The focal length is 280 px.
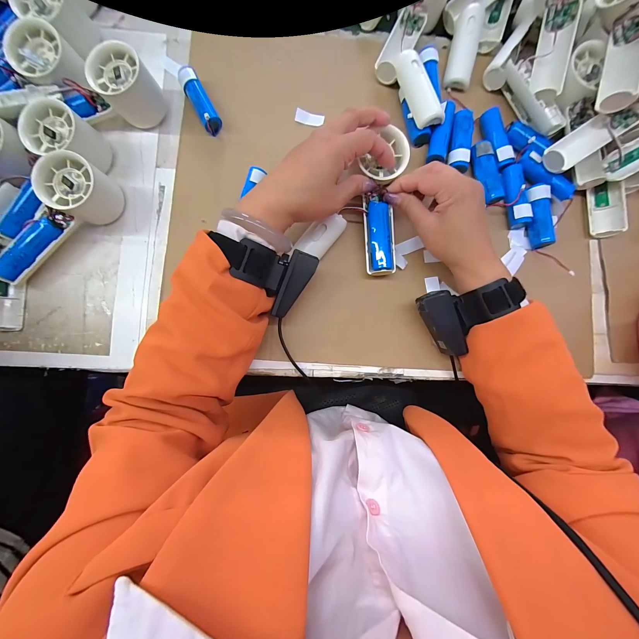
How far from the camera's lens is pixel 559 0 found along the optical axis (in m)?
0.30

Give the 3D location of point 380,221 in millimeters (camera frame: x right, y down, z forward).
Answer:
(67, -108, 306)

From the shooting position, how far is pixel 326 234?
0.31 m

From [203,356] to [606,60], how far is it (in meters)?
0.52

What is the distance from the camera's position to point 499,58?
1.088 feet

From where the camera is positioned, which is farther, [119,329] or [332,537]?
[119,329]

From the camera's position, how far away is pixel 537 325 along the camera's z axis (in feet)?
0.84

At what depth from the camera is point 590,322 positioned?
33.1 centimetres

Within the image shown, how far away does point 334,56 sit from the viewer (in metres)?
0.36

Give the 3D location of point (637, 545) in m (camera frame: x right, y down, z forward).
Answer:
(0.221, 0.157, 0.193)

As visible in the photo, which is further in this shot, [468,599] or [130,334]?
[130,334]

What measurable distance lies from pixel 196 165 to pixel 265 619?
401mm

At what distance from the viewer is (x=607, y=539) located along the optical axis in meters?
0.20

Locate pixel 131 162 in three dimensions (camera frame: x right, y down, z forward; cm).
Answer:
(-22.5, -18.8, 33.3)

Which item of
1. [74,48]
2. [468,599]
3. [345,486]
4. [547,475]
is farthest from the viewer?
[74,48]

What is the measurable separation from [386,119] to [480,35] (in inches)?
8.44

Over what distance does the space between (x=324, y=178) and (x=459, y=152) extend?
191mm

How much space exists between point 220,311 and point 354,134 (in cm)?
19.5

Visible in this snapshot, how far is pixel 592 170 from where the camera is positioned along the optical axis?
1.082 feet

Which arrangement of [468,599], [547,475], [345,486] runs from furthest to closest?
[547,475]
[345,486]
[468,599]

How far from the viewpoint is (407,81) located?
32.4cm

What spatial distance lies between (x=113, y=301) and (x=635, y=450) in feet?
2.12
